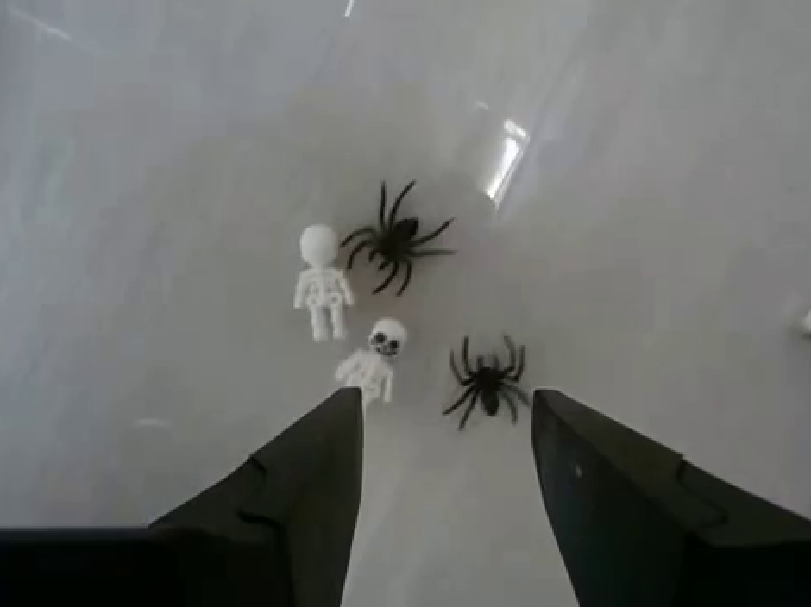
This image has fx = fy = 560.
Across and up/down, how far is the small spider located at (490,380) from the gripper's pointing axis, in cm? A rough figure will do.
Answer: right by 2 and down by 3
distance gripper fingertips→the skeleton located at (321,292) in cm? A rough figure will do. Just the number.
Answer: 7
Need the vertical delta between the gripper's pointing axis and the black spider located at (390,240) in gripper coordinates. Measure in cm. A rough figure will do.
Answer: up by 2
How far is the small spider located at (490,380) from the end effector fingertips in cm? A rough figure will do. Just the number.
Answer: 8
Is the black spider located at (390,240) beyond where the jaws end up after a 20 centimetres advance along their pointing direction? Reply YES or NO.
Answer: NO
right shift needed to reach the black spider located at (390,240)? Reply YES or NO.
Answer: NO
